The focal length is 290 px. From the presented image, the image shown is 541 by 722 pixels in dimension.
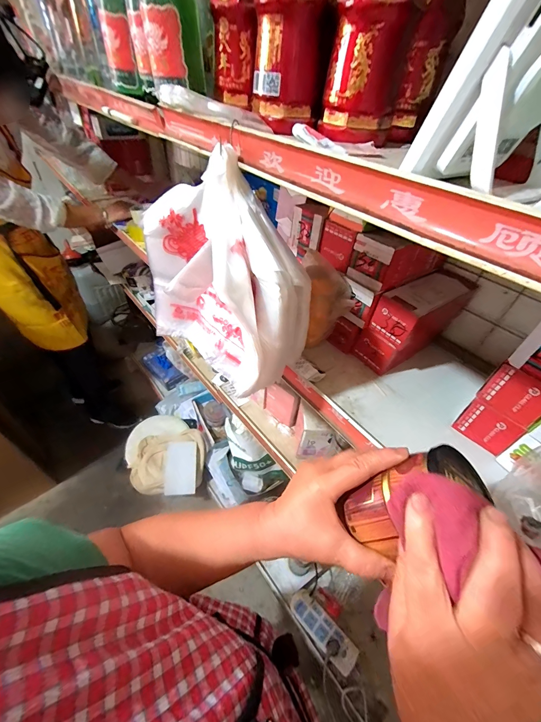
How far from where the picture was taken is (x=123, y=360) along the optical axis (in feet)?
6.048

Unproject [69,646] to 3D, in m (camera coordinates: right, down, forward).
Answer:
(-0.105, 0.149, 0.154)

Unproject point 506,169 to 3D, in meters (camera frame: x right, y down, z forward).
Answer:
(0.190, -0.154, 0.237)

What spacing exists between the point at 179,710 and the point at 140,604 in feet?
0.187

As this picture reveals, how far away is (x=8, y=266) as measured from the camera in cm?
98.0

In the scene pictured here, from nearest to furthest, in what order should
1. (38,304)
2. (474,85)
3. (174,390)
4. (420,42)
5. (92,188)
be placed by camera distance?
(474,85) < (420,42) < (38,304) < (92,188) < (174,390)

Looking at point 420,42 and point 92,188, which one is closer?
point 420,42

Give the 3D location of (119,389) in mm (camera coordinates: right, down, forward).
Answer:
(-886, 166, 1724)

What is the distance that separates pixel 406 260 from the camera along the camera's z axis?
44.9 cm

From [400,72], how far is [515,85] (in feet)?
0.675

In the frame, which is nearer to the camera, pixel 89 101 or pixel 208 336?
pixel 208 336

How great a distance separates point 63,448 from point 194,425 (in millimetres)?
820

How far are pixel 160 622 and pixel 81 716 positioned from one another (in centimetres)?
5.7

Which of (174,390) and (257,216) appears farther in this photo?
(174,390)

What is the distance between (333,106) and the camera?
0.319 m

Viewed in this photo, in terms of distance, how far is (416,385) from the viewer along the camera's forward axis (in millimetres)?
524

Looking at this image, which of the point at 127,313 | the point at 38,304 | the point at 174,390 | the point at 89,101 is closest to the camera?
the point at 89,101

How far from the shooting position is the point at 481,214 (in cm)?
18.1

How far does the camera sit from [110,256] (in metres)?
1.506

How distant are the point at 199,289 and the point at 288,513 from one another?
0.934 ft

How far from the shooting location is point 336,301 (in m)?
0.495

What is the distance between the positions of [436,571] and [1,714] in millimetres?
214

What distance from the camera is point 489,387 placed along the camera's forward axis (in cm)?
40.0
